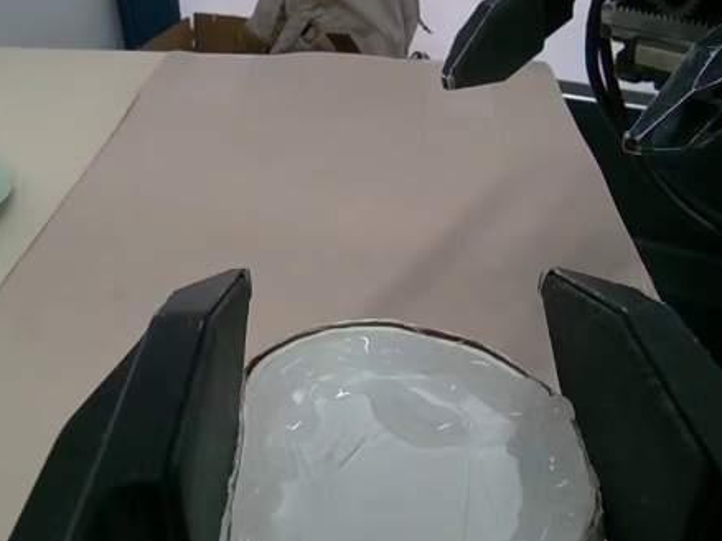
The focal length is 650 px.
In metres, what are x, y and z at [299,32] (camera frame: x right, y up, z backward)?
(-0.107, 0.412, -1.108)

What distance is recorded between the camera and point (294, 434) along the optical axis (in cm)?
9.1

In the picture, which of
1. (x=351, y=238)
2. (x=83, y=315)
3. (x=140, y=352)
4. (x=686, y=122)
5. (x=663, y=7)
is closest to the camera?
(x=140, y=352)

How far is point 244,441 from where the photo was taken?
0.297 ft

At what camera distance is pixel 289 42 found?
1.122 meters

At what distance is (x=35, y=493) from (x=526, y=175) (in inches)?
18.31

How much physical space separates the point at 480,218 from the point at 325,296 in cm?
13.3

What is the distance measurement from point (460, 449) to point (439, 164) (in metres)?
0.429

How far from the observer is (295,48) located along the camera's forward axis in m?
1.125

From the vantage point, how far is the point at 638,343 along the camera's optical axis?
73 millimetres

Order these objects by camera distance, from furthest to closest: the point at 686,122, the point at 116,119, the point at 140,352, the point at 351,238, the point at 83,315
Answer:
1. the point at 116,119
2. the point at 351,238
3. the point at 83,315
4. the point at 686,122
5. the point at 140,352

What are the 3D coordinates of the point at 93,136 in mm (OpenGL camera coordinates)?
(-223, 112, -530)

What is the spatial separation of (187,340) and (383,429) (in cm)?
3.1

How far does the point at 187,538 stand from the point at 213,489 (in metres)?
0.011

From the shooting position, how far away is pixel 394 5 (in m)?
1.123

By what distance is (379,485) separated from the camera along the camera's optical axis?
0.283 ft

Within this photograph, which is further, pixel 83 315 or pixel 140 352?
pixel 83 315

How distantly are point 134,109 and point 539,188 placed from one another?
35.9cm

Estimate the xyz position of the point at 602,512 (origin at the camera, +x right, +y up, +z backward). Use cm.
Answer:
(3.0, -3.0, -8.2)

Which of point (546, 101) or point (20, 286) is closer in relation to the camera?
point (20, 286)

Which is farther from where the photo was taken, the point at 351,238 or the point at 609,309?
the point at 351,238

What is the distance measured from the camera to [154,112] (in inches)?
22.45

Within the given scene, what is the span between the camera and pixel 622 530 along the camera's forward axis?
0.077 metres
